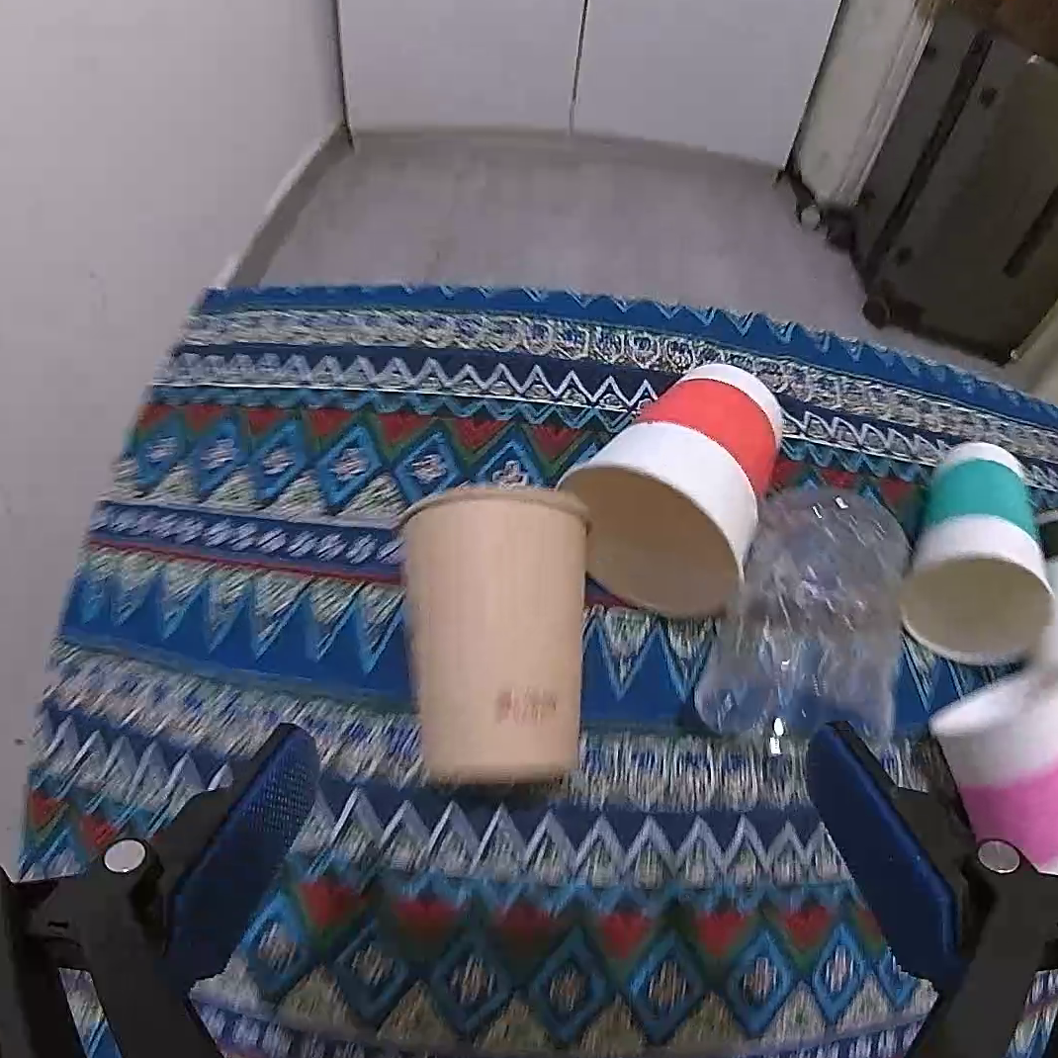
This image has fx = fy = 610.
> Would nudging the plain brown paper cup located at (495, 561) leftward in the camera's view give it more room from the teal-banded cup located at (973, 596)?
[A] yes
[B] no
A
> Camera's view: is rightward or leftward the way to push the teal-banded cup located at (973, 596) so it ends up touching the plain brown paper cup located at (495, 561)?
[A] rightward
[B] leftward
B
